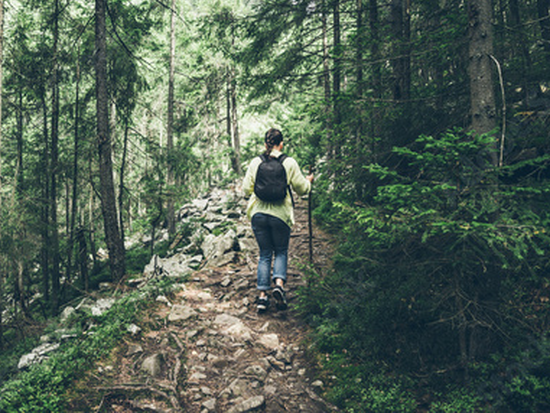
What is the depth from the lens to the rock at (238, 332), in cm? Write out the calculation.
Edge pixels: (224, 331), (251, 331)
True size across the line of sight ≈ 39.1 cm
Apparent size = 251 - 224 = 27 px
Focal length ≈ 350 px
Distance from the camera = focal length * true size / apparent size = 350 * 39.1 / 27 = 506.9 cm
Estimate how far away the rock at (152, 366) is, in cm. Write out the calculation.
Edge pixels: (155, 353), (155, 377)
True size across the line of sight ≈ 27.5 cm
Apparent size = 377 - 353 = 24 px
Distance from the camera = focal length * true size / apparent size = 350 * 27.5 / 24 = 401.0 cm
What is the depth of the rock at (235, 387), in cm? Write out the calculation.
Edge pixels: (220, 393), (246, 393)
True size across the line of sight ≈ 28.3 cm
Apparent size = 246 - 220 = 26 px
Distance from the camera = focal length * true size / apparent size = 350 * 28.3 / 26 = 381.0 cm
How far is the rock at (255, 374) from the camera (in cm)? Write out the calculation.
Edge pixels: (245, 368), (266, 376)
True size across the line of sight ≈ 25.6 cm
Apparent size = sqrt((266 - 245)^2 + (376 - 368)^2) = 22 px
Distance from the camera = focal length * true size / apparent size = 350 * 25.6 / 22 = 407.3 cm
